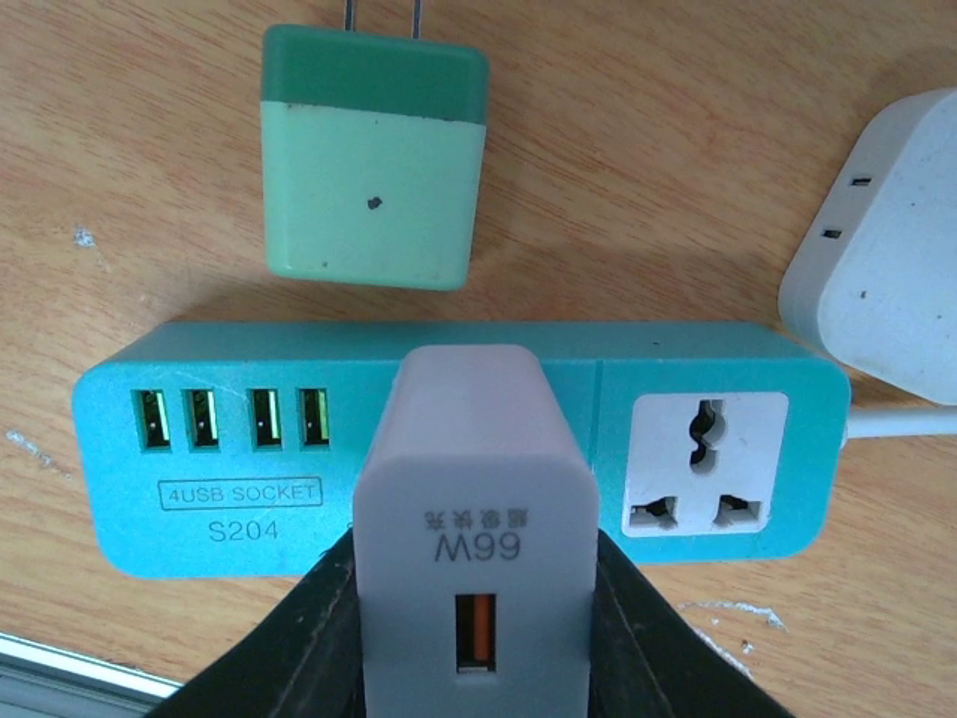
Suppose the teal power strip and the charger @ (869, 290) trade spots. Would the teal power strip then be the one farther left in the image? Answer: No.
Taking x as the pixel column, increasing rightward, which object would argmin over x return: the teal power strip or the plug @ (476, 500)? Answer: The teal power strip.
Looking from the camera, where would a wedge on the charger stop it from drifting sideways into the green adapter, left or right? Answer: Left.
